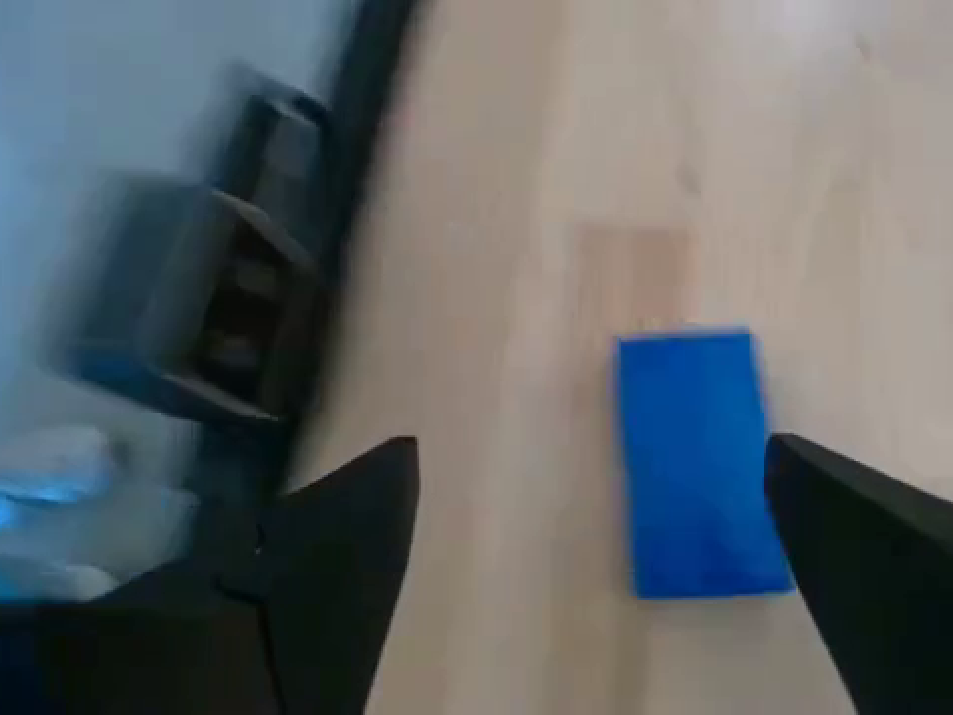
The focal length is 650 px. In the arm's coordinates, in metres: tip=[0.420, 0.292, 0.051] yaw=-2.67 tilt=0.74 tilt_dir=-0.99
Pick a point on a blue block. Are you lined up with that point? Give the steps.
Blue block: pixel (703, 461)
Where the gripper would land if lowered straight down: (604, 513)
Offset right in the picture ≈ 0.023 m
Offset up in the picture ≈ 0.011 m
Picture right, in the arm's axes = (cos(yaw), sin(yaw)) = (cos(-2.67), sin(-2.67)) = (-0.891, -0.454)
Picture up, in the arm's axes = (-sin(yaw), cos(yaw)) = (0.454, -0.891)
Move = offset right * picture right + offset up * picture up = 0.023 * (-0.891, -0.454) + 0.011 * (0.454, -0.891) = (-0.015, -0.020) m
Target = tip + move = (0.420, 0.292) + (-0.015, -0.020) = (0.405, 0.272) m
Distance to move = sqrt((-0.015)^2 + (-0.020)^2) = 0.025 m
Lined up (within 0.02 m)? 0.025 >= 0.02, so no
